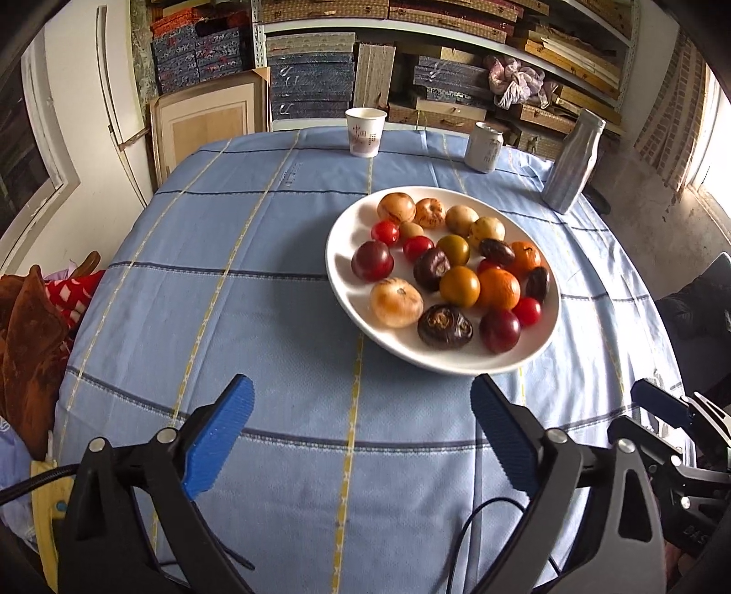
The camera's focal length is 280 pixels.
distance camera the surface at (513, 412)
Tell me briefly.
About 7.9 cm.
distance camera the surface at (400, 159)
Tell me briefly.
About 46.9 cm.
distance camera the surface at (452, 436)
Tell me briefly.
About 20.2 cm.
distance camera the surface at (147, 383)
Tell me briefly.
About 20.6 cm.
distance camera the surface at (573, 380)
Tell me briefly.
About 22.9 cm.
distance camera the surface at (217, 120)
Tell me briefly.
About 95.9 cm.
